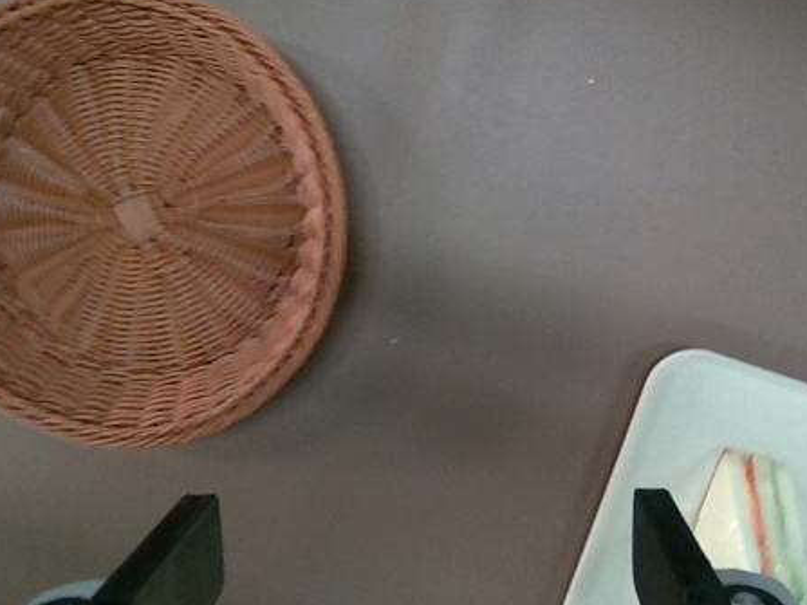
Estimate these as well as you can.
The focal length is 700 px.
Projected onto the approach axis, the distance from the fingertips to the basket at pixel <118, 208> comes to thirty-two centimetres.
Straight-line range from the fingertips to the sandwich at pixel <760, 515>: forty-one centimetres.
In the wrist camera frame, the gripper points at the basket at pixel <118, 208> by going up.
